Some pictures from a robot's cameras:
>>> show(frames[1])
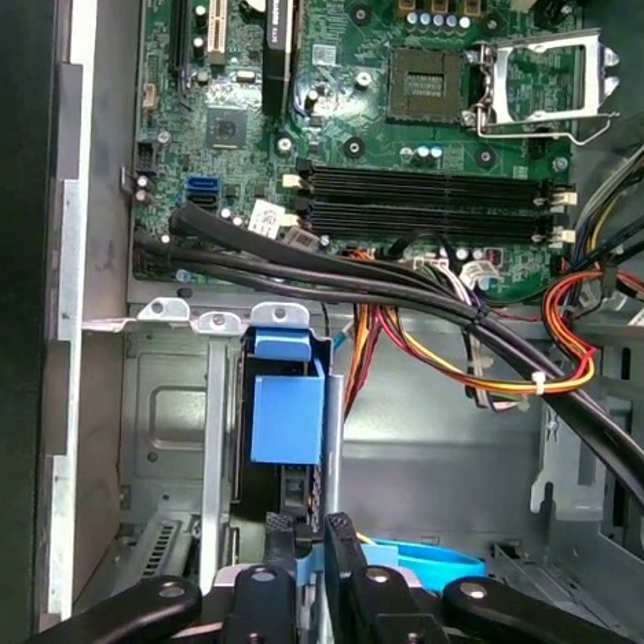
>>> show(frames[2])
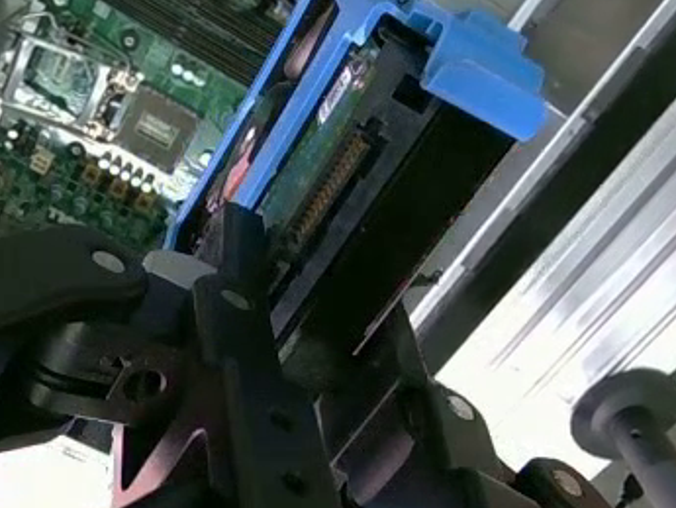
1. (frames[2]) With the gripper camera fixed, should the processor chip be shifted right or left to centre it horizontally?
right
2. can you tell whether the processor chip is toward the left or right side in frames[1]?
right
